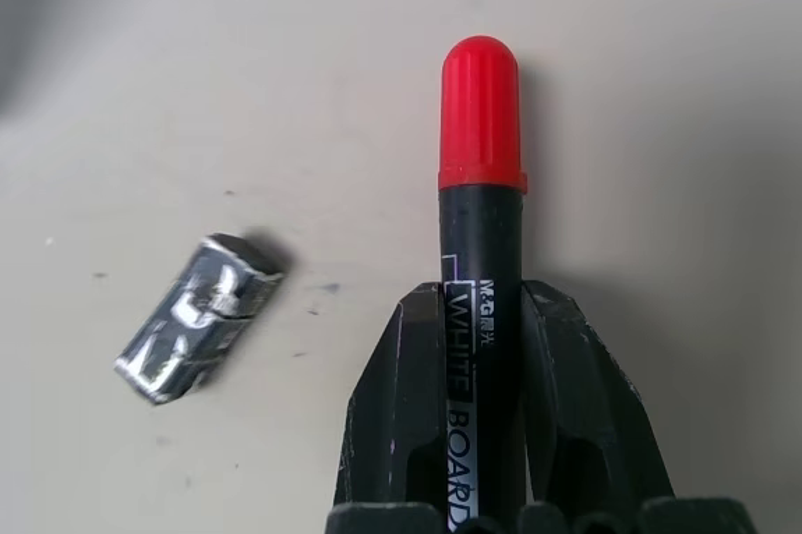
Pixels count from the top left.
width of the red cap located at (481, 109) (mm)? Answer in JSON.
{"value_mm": 17}

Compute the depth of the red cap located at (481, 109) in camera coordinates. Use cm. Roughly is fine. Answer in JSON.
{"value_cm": 12}

